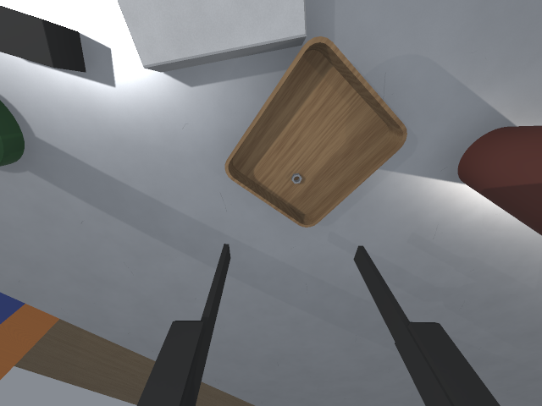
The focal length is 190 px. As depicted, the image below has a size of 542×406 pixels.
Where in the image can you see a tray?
(315, 136)

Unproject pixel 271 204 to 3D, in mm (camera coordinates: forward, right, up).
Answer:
(193, 0, -1)

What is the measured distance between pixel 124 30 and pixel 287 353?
558 mm

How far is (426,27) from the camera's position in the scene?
14.4 cm

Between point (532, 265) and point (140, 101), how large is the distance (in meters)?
0.543

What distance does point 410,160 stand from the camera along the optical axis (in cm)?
19.6

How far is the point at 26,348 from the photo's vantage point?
134.4cm

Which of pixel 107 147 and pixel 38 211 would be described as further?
pixel 38 211

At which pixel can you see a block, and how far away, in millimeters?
(211, 30), 125 millimeters

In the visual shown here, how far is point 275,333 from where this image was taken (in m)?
0.367

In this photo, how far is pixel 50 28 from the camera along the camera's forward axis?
0.420ft

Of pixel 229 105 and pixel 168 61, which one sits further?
pixel 229 105

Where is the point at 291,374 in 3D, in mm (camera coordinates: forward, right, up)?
(460, 52, -426)

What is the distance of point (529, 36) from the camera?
0.481 feet

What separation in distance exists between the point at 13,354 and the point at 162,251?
7.133ft

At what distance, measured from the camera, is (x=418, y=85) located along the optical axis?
16.3 cm

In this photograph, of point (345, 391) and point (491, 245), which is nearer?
point (491, 245)

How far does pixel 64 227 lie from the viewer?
24.1cm

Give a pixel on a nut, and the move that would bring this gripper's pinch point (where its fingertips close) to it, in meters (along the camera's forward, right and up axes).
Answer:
(296, 181), offset (0.071, 0.012, 0.058)

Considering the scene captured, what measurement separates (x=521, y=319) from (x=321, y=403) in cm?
54.4
